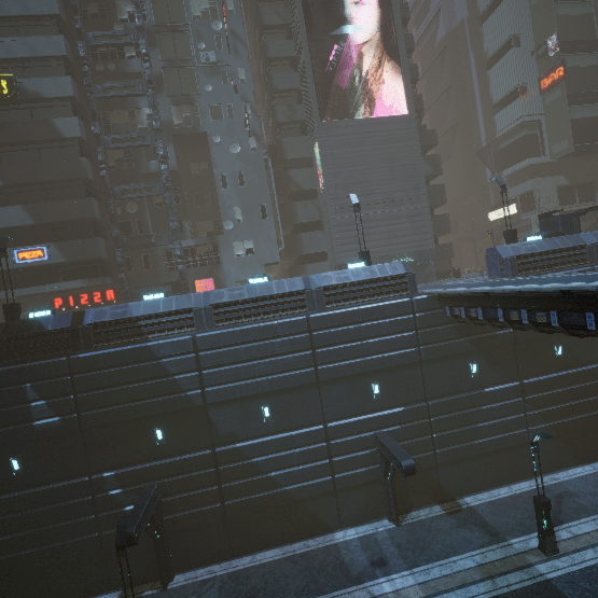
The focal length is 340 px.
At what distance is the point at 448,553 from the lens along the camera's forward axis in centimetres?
1619

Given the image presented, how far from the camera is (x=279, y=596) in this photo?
15394 mm

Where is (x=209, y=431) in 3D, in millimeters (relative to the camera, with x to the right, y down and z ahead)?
(-4664, 6911, 18011)

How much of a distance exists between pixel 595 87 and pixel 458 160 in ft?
57.7

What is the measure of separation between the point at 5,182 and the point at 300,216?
74.1 feet

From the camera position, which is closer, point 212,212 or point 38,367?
point 38,367

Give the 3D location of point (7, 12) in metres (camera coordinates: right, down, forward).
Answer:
(-21.05, -20.67, 25.06)

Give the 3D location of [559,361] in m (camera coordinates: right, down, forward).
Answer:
(15.87, 3.80, 20.85)

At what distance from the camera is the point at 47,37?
25.4 meters

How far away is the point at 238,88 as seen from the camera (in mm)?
30320

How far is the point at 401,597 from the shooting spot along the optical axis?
14.3m

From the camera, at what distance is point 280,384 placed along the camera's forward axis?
18252mm

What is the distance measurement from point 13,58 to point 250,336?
27.5 m

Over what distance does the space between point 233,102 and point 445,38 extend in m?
43.5

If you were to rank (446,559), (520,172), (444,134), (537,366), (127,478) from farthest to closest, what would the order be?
(444,134), (520,172), (537,366), (127,478), (446,559)

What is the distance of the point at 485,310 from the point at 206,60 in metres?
30.0

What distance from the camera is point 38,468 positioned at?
16.8m

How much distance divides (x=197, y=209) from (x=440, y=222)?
24267 millimetres

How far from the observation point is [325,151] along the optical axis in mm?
29908

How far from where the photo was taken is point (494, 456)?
20.2 m

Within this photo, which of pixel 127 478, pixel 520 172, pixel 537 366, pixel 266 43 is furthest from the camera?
pixel 520 172

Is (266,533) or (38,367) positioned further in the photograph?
(266,533)
